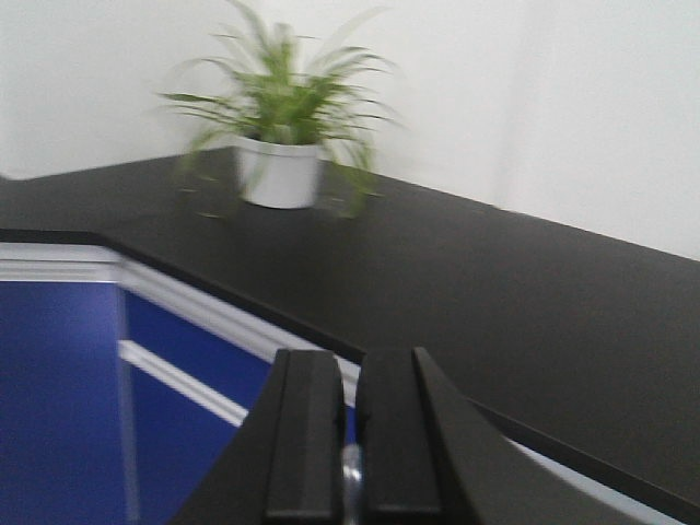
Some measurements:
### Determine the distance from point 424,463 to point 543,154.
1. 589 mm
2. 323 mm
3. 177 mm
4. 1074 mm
4

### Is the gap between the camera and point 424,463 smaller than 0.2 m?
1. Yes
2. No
1

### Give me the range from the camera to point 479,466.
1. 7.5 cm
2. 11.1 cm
1

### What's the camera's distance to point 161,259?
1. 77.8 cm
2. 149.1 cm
1

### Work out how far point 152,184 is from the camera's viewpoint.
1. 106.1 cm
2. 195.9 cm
1

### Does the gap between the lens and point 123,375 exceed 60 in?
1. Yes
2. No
2

